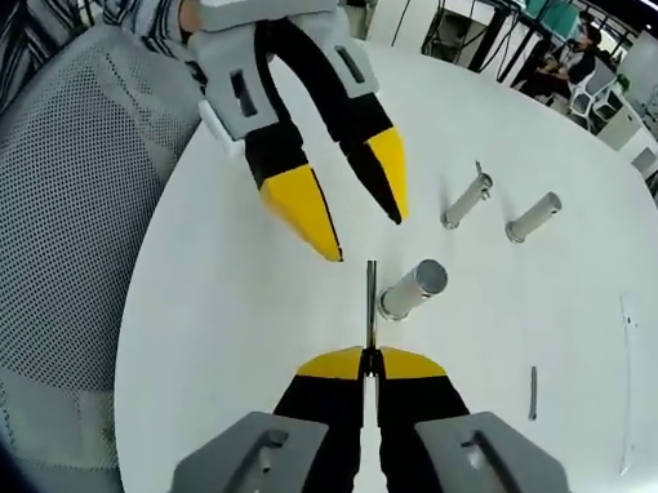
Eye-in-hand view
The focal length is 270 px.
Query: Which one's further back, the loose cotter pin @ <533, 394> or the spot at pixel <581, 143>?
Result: The spot at pixel <581, 143>.
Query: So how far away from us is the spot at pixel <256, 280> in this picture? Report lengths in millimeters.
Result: 187 millimeters.
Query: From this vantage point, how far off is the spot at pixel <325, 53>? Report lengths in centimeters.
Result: 11.4 centimeters.
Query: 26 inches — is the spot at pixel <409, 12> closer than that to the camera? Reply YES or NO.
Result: NO.
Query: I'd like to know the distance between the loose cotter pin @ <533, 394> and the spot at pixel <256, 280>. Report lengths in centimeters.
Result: 25.3 centimeters.
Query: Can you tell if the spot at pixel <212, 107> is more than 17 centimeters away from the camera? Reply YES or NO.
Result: NO.
